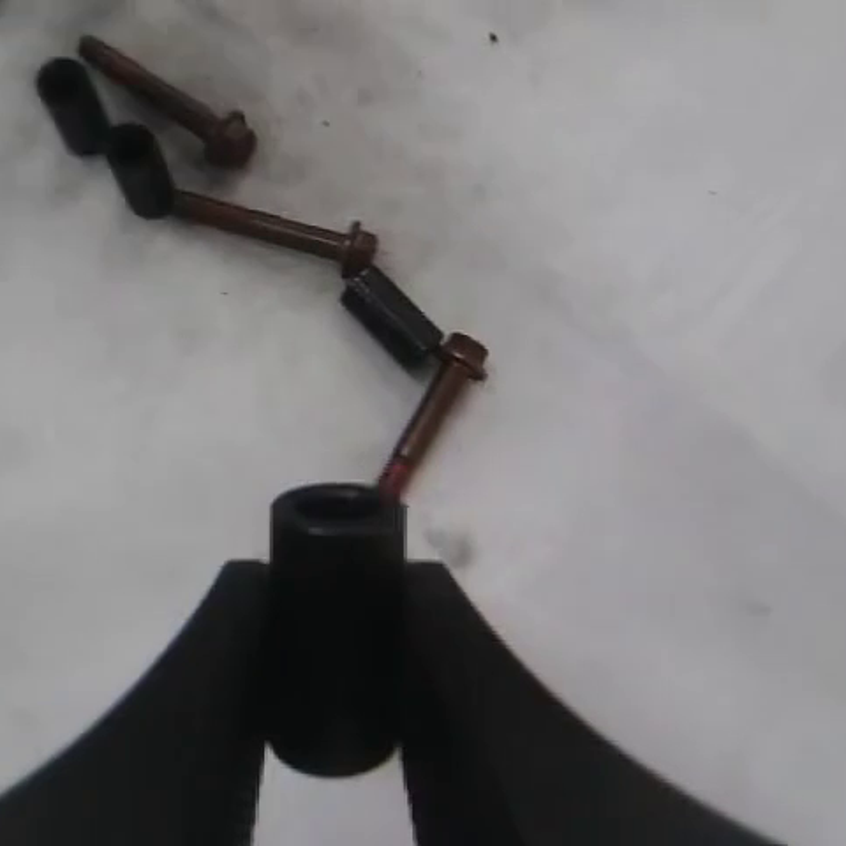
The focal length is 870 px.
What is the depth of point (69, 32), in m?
0.320
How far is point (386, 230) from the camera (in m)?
0.309
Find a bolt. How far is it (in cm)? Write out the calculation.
Position in the image: (228, 140)
Opposite edges: (119, 51), (249, 157)
Size in the image = √((249 - 119)² + (157 - 51)²) = 168 px
Real size ≈ 6.1 cm
Depth = focal length × real size / size in the image = 870 × 6.1 / 168 = 31.6 cm
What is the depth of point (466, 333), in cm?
30.2
